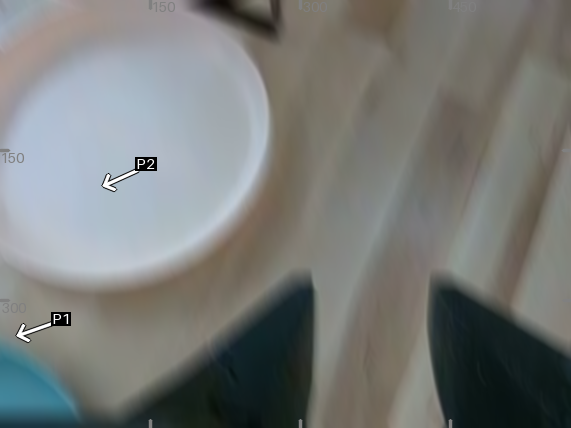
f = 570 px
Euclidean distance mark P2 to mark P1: 4 inches.
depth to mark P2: 14 inches.
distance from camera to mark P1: 13 inches.
